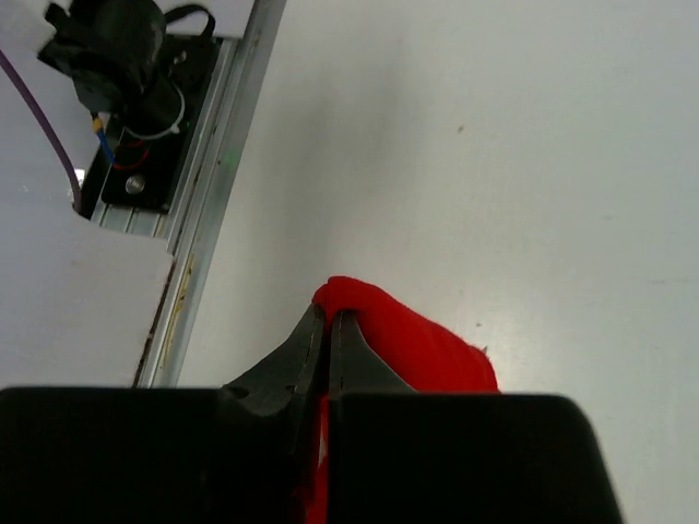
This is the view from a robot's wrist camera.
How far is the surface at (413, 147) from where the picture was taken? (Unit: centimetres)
Estimated at 40 centimetres.
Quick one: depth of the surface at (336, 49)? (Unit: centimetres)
Looks like 44 centimetres.
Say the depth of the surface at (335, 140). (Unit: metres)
Looks like 0.41 metres.
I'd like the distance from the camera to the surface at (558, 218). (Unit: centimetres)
37 centimetres, roughly.
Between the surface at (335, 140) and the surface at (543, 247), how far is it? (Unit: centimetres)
Roughly 21 centimetres.
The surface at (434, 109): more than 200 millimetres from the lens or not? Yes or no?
yes
